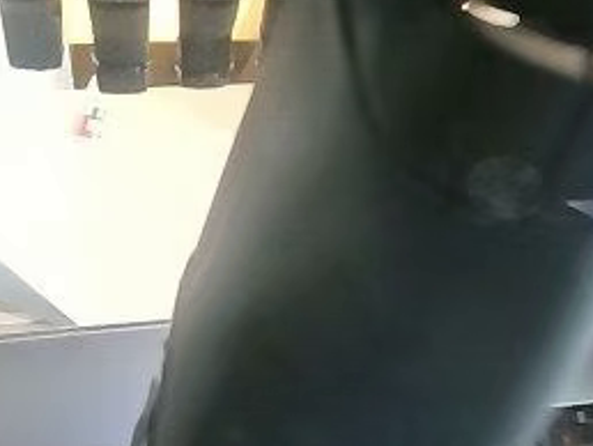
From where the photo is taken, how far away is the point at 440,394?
0.224ft

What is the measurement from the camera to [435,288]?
6.1cm

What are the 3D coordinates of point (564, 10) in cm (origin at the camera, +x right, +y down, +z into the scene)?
(2.0, -1.7, 5.6)

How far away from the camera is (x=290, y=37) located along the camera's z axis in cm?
6.0

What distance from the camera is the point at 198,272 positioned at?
75mm

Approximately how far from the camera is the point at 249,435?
0.076 metres

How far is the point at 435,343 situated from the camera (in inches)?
2.54

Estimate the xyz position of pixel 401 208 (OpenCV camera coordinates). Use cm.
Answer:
(0.8, -0.1, 5.8)

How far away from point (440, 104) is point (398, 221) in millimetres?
10

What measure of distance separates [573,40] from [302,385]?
0.128ft

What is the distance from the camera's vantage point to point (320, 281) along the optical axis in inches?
2.50

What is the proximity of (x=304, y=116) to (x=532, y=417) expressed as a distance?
3.7 centimetres

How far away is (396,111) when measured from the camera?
54 mm

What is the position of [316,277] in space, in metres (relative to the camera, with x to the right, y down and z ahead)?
(0.001, 0.005, 0.064)

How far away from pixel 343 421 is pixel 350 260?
19mm

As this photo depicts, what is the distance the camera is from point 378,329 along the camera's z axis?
6.4cm
